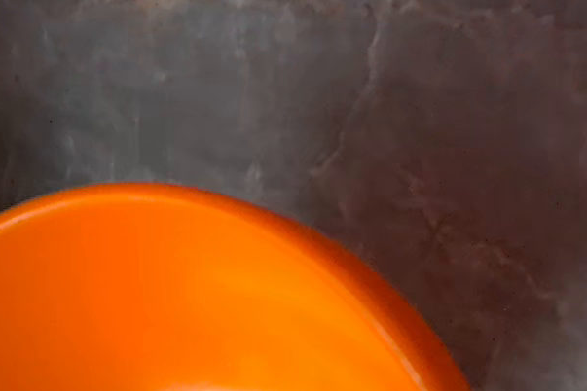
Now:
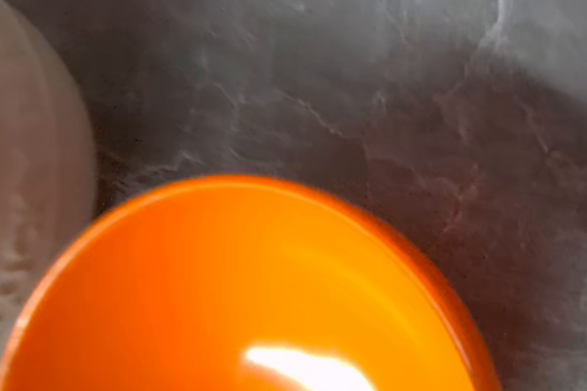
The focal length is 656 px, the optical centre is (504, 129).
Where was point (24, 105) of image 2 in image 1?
out of view
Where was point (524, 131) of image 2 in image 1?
[408, 204]
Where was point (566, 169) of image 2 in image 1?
[457, 245]
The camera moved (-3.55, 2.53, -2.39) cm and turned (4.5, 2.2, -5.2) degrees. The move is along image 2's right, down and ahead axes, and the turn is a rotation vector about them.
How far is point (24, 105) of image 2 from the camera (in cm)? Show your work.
In image 1: out of view, so can't triangulate
Depth by eye ≈ 14.8 cm
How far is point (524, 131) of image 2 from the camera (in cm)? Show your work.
In image 1: (408, 204)
Lens distortion: small
Without the rotation = (408, 204) rotated by (-4.5, -2.2, 5.2) degrees = (372, 247)
Shift in x = 372 - 524 = -152 px
Pixels from centre = 372 - 504 = -132 px
Depth = (focal length × move right - pixels from centre × move ahead) / shift = (656 × (-3.55) - (-132) × (-2.39)) / (-152) = (-2328.8 - 315.48) / (-152) = -2644.28 / (-152) = 17.4 cm
